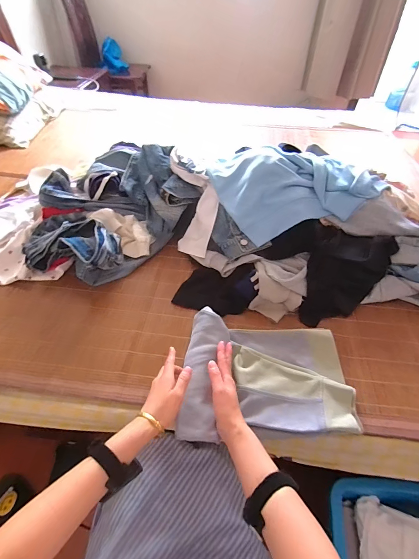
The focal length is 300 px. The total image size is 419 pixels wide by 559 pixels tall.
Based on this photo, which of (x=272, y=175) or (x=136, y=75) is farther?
(x=136, y=75)

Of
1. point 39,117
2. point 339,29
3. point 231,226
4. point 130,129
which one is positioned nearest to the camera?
point 231,226

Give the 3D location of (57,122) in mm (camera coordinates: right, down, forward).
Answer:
(-723, -747, 1435)

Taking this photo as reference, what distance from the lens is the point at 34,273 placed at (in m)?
0.746

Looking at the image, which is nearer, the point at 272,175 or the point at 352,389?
the point at 352,389

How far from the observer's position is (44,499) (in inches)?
14.50

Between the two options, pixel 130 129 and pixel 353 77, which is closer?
pixel 130 129

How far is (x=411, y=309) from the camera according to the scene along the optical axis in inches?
28.41

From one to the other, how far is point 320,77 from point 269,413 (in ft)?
8.119

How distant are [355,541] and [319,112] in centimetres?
181.0

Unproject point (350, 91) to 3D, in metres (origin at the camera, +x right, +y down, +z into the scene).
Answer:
(1.059, -1.418, 2.275)

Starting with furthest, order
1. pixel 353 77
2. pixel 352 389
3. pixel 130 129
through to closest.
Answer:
1. pixel 353 77
2. pixel 130 129
3. pixel 352 389

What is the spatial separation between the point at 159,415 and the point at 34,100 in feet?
4.982

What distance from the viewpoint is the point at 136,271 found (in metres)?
0.783

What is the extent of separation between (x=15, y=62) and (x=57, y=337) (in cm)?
136.9

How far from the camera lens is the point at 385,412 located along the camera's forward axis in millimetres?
554

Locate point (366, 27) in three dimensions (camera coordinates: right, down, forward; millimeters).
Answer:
(1029, -1646, 1975)

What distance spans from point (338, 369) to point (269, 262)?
288mm

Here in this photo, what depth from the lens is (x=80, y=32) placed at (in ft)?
7.063

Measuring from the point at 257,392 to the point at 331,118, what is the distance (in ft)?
5.392

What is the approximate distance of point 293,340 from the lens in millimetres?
632

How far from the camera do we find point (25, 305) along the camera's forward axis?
0.688m

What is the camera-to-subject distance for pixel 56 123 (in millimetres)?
1427
